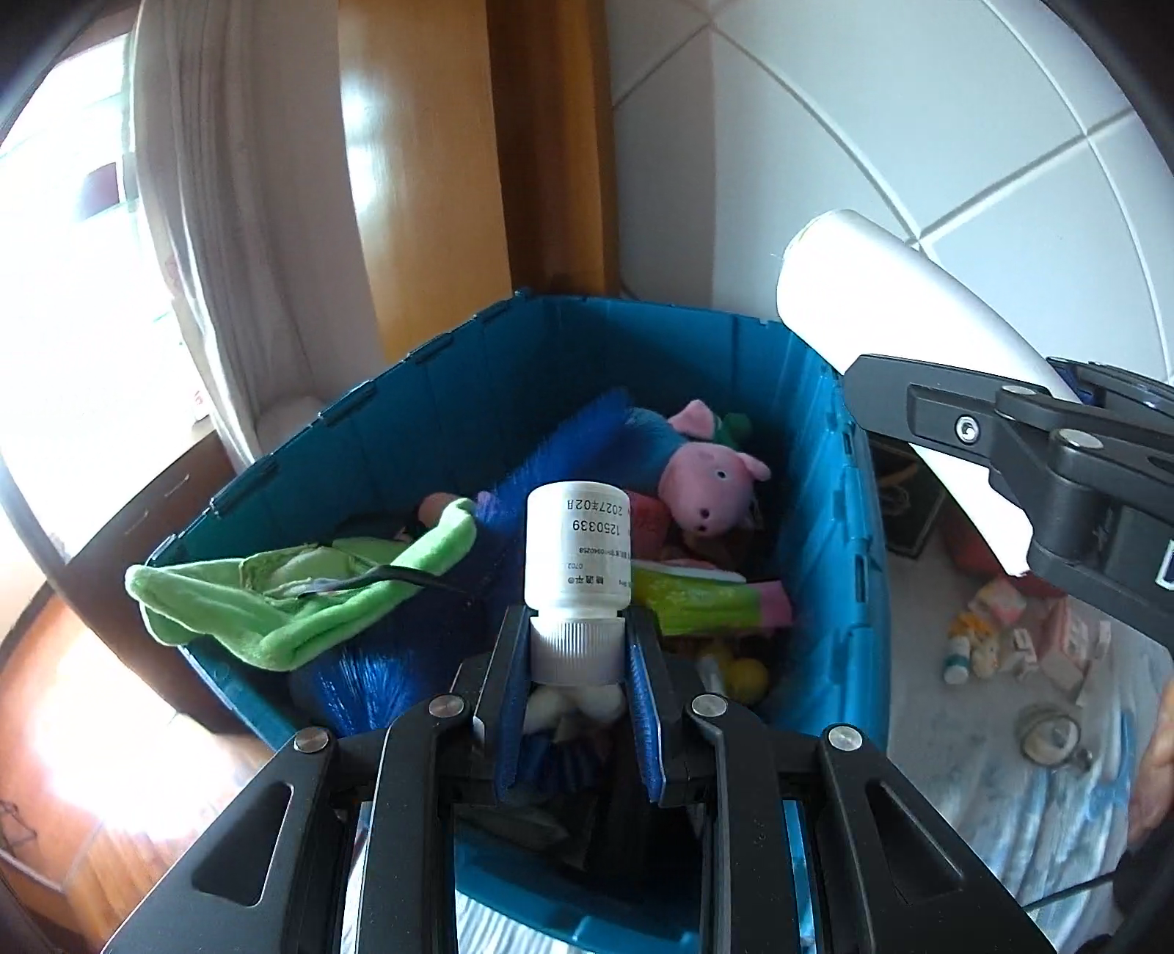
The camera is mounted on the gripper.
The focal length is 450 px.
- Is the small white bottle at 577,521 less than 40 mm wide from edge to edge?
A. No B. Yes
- B.
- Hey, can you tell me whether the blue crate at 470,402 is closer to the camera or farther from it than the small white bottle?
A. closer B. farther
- B.
